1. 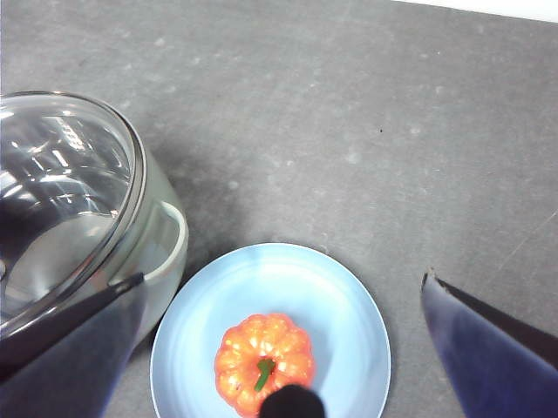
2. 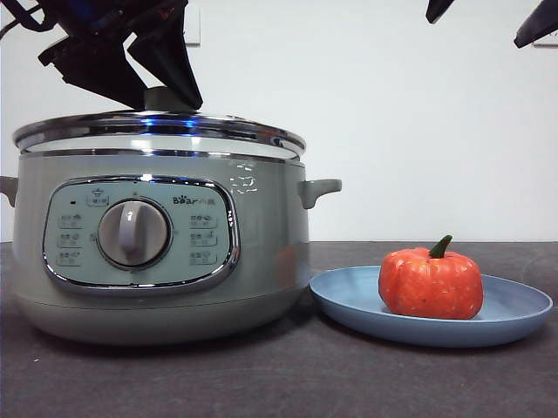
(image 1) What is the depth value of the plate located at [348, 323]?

~35.7 cm.

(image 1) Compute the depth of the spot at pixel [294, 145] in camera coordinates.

~48.2 cm.

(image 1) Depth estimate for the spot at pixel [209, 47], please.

~59.6 cm.

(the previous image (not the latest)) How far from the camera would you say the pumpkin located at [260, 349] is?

~29.8 cm.

